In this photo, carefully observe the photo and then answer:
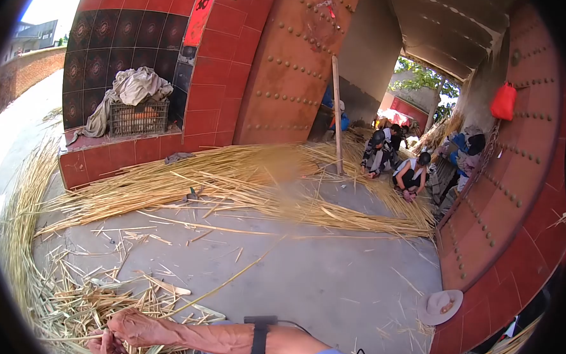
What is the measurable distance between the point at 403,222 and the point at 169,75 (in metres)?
2.300

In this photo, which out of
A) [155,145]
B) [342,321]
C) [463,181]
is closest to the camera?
[342,321]

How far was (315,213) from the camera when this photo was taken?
133.4 centimetres

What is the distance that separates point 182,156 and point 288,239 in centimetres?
91.0

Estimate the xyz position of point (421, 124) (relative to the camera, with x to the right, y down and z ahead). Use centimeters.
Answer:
(435.5, -158.6, 486.6)

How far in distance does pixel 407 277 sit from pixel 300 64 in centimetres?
196.0

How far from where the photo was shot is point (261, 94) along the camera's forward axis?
158.2 cm

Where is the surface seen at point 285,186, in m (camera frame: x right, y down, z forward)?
(0.019, 0.070, 1.497)

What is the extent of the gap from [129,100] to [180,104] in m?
0.391

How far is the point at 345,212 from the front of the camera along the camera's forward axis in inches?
56.24

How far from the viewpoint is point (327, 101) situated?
2174 mm

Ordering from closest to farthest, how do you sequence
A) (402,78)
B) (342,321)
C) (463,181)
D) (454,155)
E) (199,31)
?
(342,321), (199,31), (463,181), (454,155), (402,78)

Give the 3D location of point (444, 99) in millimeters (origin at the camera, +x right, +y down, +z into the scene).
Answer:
(3780, -1739, 3107)

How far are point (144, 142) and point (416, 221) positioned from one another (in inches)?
91.93

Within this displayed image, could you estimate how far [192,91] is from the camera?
1.094 meters

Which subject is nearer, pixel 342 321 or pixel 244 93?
pixel 342 321

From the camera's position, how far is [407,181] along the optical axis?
5.995 feet

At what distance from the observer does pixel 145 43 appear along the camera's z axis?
83.6cm

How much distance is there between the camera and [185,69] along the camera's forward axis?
3.462 feet

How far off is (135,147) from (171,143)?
27.2cm

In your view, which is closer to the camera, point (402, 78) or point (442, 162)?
point (442, 162)

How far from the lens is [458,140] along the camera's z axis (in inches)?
63.21

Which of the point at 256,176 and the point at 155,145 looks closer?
the point at 155,145
